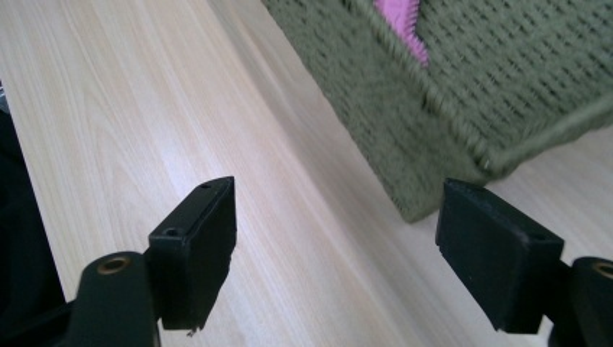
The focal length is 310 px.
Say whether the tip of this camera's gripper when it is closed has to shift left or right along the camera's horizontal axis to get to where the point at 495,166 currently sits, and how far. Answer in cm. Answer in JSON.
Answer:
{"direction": "right", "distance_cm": 4.5}

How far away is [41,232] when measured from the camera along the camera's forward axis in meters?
0.308

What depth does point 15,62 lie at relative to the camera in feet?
0.971

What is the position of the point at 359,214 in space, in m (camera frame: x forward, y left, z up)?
(0.216, -0.037, -0.028)

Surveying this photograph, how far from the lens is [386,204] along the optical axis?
0.708ft

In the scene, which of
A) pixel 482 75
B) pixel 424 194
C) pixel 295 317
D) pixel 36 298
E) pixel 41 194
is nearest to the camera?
pixel 424 194

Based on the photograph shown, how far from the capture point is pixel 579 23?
0.757 ft

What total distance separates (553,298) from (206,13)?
12.22 inches

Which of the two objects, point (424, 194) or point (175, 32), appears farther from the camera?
point (175, 32)

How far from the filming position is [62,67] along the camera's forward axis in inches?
11.31

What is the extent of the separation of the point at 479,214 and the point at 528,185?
0.164 meters

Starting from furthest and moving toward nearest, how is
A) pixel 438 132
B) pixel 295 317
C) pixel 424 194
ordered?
pixel 295 317
pixel 424 194
pixel 438 132

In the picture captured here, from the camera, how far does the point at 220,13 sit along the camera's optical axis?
280mm

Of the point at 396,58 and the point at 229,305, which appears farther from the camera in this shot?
the point at 229,305

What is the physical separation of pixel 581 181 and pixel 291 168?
0.192 metres

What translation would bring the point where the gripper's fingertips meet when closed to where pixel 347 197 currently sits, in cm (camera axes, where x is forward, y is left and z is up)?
(10.8, -2.1, -0.8)

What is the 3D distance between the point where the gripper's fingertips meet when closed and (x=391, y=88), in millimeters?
58

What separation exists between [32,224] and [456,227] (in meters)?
0.386

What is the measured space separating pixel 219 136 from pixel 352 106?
10.9cm

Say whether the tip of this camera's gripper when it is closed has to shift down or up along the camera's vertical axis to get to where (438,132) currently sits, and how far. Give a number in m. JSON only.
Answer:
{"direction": "up", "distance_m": 0.024}

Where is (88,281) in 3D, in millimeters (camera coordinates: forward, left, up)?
(61, 42, -21)

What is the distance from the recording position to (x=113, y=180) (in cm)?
24.8

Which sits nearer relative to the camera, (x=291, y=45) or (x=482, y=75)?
(x=482, y=75)

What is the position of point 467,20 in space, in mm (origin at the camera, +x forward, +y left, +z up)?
(243, -127, 120)

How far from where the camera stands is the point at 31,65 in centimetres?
29.3

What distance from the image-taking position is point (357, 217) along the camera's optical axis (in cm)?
21.5

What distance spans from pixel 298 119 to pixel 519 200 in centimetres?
16.2
